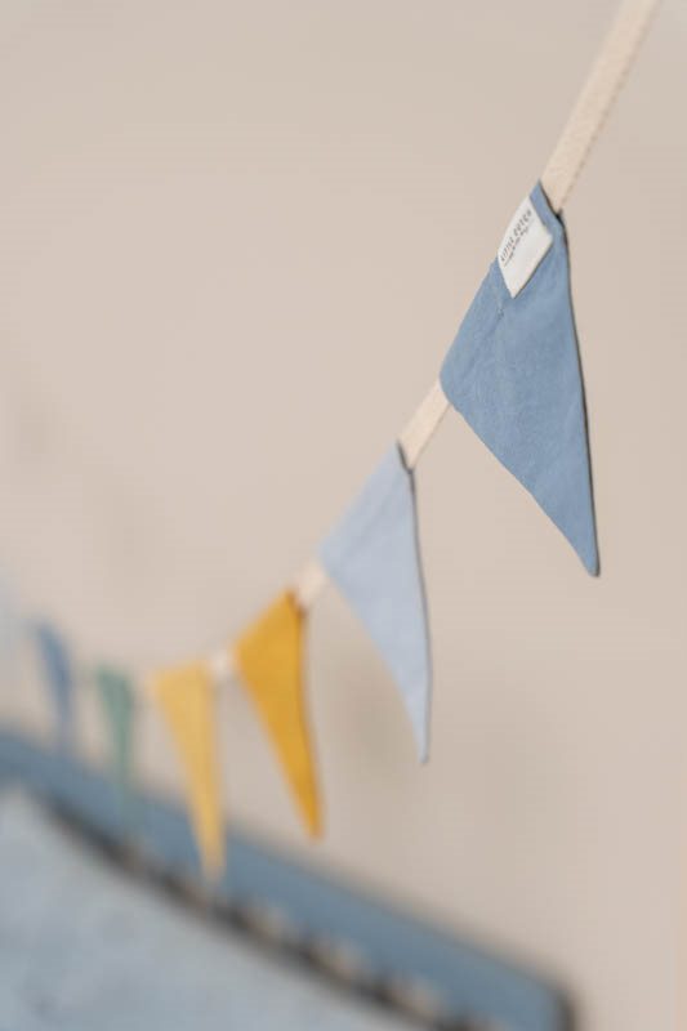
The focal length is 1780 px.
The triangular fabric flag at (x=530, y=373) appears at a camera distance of 86 centimetres.
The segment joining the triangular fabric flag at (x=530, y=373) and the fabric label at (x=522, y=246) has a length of 6 centimetres.
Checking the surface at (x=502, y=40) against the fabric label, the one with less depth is the fabric label.
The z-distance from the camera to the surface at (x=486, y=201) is 117 centimetres.
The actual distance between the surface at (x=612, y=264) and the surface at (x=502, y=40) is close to 16 centimetres.
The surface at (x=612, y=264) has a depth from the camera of 111 centimetres.
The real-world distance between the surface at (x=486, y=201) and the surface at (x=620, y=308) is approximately 12 centimetres.
